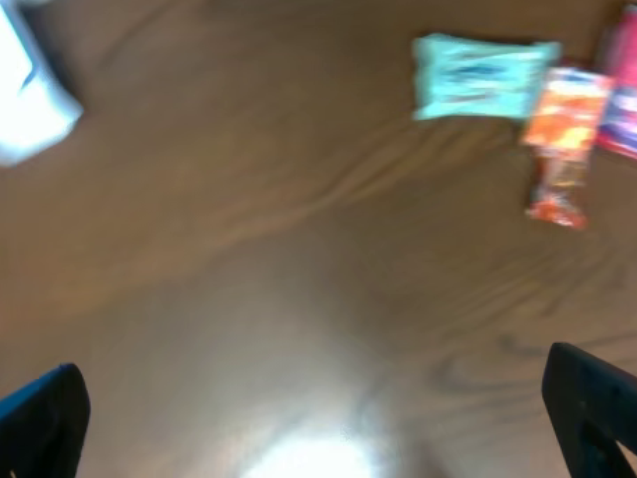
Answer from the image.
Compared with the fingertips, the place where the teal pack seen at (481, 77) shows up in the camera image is higher.
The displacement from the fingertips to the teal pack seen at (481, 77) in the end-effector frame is 17.3 cm right, 2.1 cm up and 39.2 cm forward.
